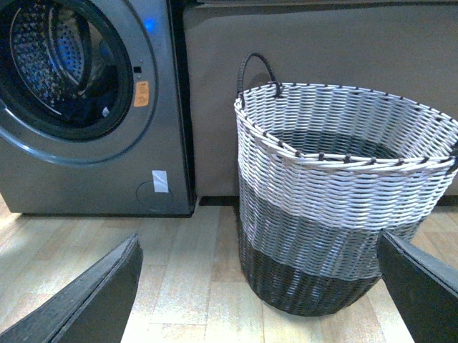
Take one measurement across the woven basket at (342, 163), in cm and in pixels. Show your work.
Actual size ≈ 55.1 cm
Edge pixels: (289, 312), (357, 88)
Size in the image = √((357 - 289)² + (312 - 88)²) = 234 px
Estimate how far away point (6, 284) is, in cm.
73.3
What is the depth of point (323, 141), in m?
0.754
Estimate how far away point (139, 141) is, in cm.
79.7
